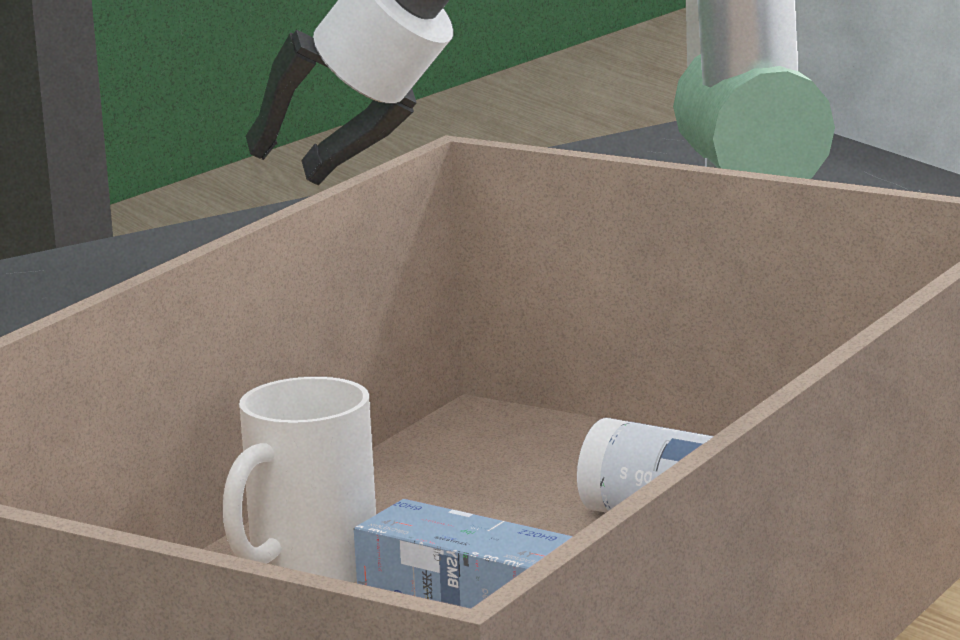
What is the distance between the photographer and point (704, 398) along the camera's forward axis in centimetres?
170.7

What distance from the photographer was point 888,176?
7.355 ft

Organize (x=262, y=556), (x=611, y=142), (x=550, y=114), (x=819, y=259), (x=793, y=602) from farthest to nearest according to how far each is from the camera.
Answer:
(x=550, y=114)
(x=611, y=142)
(x=819, y=259)
(x=262, y=556)
(x=793, y=602)

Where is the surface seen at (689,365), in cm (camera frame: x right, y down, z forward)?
(12.6, 2.7, 170.5)

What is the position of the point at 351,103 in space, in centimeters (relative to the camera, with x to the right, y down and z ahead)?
(-27.1, -45.6, 595.7)

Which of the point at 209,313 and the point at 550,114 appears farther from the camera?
the point at 550,114

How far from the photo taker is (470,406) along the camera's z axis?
1.78 meters

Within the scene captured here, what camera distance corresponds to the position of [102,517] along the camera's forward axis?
4.937 feet

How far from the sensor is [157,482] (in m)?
1.54

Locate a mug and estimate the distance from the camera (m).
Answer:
(302,475), 1.504 m

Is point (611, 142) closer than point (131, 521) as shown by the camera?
No

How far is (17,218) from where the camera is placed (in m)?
4.53

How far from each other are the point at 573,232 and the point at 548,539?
0.29 m

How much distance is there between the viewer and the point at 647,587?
3.931 feet

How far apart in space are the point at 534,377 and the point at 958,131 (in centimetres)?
60.2

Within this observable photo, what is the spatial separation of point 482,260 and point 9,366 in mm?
420

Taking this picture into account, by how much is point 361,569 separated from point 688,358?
11.29 inches

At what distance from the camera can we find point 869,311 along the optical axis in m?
1.63
